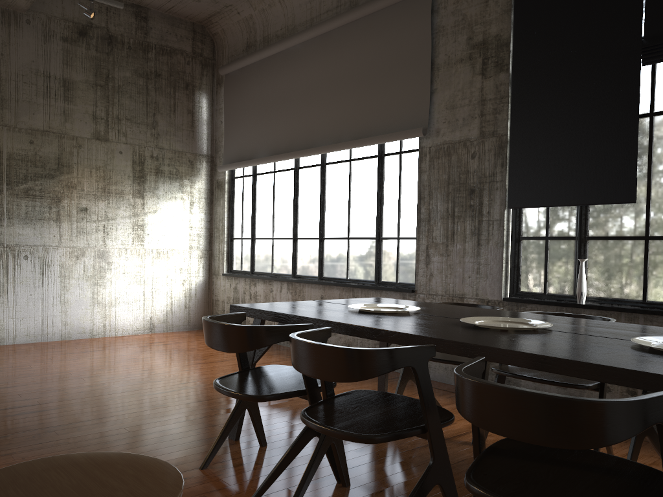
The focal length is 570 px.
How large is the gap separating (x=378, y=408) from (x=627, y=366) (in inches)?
50.0

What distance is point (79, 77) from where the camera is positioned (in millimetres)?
8550

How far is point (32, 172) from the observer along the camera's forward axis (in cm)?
818

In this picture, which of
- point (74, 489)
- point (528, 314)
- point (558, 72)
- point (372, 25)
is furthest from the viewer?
point (372, 25)

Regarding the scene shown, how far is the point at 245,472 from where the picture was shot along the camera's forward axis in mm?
3641

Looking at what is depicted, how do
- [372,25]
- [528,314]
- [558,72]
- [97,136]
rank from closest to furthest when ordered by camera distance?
[528,314] < [558,72] < [372,25] < [97,136]

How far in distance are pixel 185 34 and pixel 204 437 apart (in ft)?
24.9

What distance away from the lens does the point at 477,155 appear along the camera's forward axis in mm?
5994

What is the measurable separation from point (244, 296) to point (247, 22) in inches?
173

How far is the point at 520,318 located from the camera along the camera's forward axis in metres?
3.61

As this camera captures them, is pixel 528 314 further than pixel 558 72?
No

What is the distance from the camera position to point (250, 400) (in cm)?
331

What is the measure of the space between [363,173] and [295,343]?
4.91 metres

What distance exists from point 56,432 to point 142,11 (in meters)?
7.23

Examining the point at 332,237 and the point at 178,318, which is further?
the point at 178,318

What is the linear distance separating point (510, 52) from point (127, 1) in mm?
6288

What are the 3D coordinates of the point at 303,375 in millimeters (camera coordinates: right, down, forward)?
(-165, 638, 3366)

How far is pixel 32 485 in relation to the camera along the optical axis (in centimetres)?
107

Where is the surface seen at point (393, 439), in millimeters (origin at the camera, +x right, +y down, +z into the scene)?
(289, 795, 2651)

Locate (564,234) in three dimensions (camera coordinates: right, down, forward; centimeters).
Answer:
(219, -30, 539)

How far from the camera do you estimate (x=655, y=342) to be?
2.81 meters

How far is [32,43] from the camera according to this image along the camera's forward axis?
8116 mm

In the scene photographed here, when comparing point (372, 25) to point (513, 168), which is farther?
point (372, 25)
